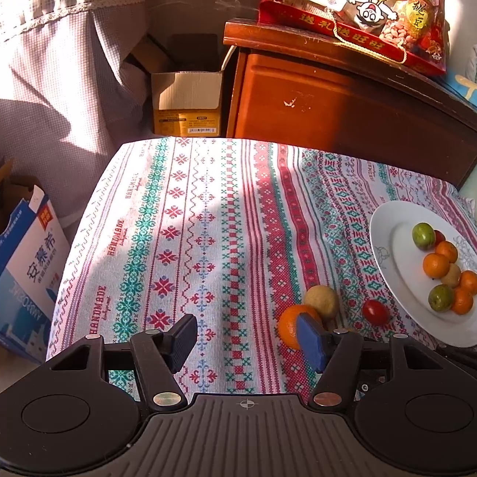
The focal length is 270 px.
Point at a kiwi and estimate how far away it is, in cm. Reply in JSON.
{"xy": [323, 300], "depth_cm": 19.9}
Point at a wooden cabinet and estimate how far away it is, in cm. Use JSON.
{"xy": [338, 102], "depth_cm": 31.2}
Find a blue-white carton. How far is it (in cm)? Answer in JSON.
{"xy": [24, 264], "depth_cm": 32.3}
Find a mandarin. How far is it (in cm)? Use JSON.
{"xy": [289, 325], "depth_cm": 18.5}
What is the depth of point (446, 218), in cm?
35.1
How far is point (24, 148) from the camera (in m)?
0.317
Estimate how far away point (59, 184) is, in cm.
40.0
